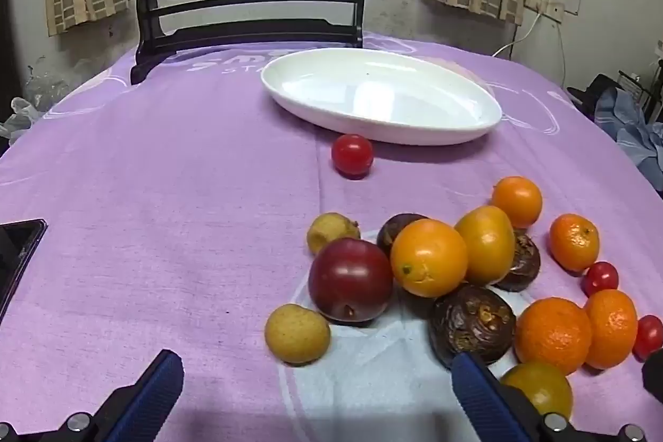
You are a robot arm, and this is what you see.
Depth comparison of the red cherry tomato at (352,153) and the orange at (429,254): the farther is the red cherry tomato.
The span of the red cherry tomato at (352,153) from edge to edge is 2.9 cm.
In reality, the yellow-green fruit at (296,331) is 2.8 cm wide.
The distance between the lens and the yellow-green fruit at (296,331) is 13.0 cm.
The camera sees the white plate at (379,96) at a depth of 33.0 cm.
